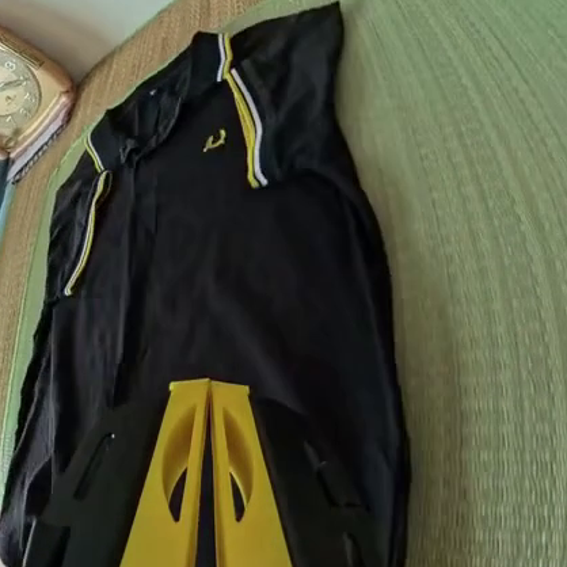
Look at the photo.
How much farther than the spot at pixel (421, 480) is the spot at pixel (318, 204) from the camera?
Answer:
0.159 metres
How much farther than the spot at pixel (460, 197) is the spot at pixel (27, 406) from the camera?
Answer:
0.266 metres
How much farther than the spot at pixel (463, 376) is the spot at pixel (106, 163) from the camera?
Answer:
0.461 metres
How much distance lies between the spot at pixel (460, 197) and the spot at pixel (318, 204), point to point?
Answer:
0.148 metres
Where along the depth axis is the spot at pixel (438, 232), counting from the camera?
Answer:
0.356 metres
How far is it from the spot at pixel (106, 163) over to the spot at pixel (438, 232)?
Answer:
0.676 metres
For the log: distance between the spot at pixel (421, 480) and the spot at pixel (463, 376)?
Answer:
0.090 metres
